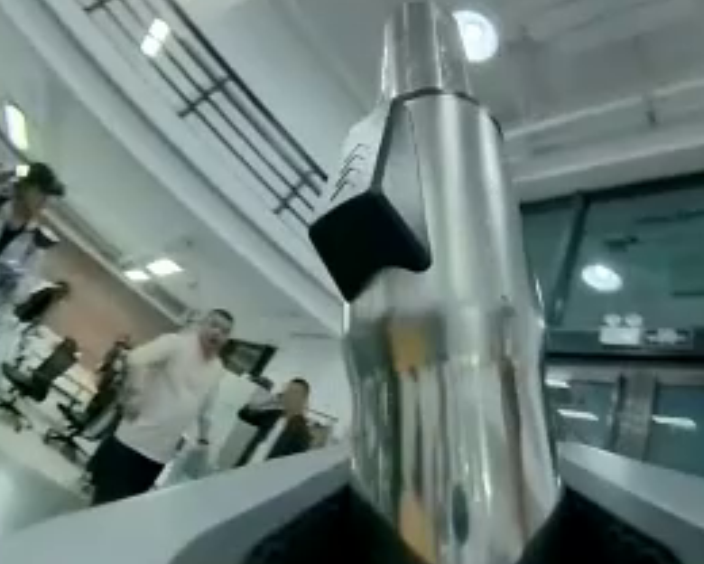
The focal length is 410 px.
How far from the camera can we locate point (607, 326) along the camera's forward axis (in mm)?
2559

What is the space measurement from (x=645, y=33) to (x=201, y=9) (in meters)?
4.165

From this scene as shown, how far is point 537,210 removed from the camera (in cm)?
410.7

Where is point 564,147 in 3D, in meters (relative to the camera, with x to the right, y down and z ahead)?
(2.115, -1.364, 3.621)

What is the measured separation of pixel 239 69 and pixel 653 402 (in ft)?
14.794

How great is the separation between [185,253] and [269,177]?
63.20 inches

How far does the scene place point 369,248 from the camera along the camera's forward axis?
96mm

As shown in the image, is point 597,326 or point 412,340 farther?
point 597,326

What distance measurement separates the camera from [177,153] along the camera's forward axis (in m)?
3.286

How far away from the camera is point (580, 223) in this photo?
349.6cm

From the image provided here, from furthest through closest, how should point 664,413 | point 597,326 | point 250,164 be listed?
1. point 250,164
2. point 597,326
3. point 664,413

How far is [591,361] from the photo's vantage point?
2.619 meters

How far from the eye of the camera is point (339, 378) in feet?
13.314

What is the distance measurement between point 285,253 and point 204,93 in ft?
5.378

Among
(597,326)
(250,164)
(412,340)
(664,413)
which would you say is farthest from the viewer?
(250,164)

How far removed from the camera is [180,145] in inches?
127.69

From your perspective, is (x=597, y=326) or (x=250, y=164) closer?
(x=597, y=326)

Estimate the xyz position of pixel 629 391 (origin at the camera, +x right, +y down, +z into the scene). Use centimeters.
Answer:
(179.6, 78.0, 228.7)

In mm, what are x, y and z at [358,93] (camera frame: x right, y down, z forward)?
(17, -2217, 4598)

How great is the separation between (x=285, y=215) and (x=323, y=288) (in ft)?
2.638

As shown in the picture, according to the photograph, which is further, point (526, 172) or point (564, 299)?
point (526, 172)

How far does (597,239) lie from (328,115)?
3.167 metres

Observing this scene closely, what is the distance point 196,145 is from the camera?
10.919 ft
